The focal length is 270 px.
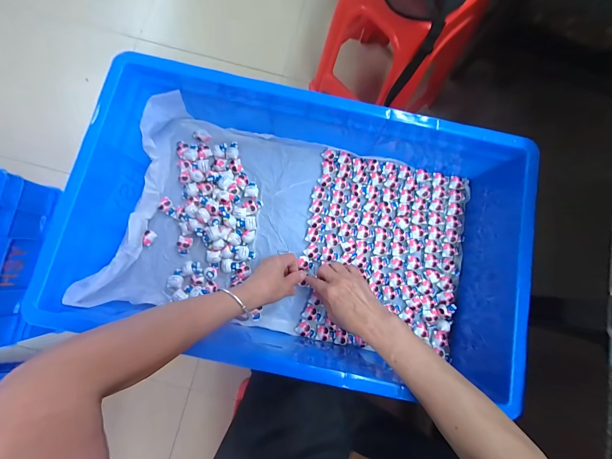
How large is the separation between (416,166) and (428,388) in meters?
0.391

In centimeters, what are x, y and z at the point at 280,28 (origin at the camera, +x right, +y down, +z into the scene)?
(-11.7, -91.6, 122.9)

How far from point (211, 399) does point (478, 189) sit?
1.017 m

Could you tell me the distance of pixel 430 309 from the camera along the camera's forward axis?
0.487 metres

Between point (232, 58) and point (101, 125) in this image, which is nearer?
point (101, 125)

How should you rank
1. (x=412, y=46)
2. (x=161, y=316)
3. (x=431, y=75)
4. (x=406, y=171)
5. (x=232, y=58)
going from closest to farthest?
(x=161, y=316)
(x=406, y=171)
(x=412, y=46)
(x=431, y=75)
(x=232, y=58)

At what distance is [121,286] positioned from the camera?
459 millimetres

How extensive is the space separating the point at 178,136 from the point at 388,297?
0.496m

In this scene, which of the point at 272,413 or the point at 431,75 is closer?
the point at 272,413

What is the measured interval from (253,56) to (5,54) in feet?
4.507

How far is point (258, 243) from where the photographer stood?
0.509 metres

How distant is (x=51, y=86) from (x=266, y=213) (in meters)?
1.992

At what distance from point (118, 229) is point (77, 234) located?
0.072 m

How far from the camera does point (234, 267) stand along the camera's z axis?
0.481 m

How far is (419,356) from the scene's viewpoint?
320 millimetres

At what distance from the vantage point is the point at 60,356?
0.693 feet

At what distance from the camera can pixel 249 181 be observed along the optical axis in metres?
0.522

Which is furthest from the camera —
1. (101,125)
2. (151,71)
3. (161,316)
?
(151,71)

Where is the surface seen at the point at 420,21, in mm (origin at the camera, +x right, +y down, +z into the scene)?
(267, -485, 630)

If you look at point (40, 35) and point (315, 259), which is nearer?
point (315, 259)

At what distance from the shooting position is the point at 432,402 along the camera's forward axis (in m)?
0.299

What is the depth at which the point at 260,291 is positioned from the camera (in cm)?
38.8

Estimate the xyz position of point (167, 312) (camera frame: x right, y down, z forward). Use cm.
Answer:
(-15.1, 9.0, 29.5)
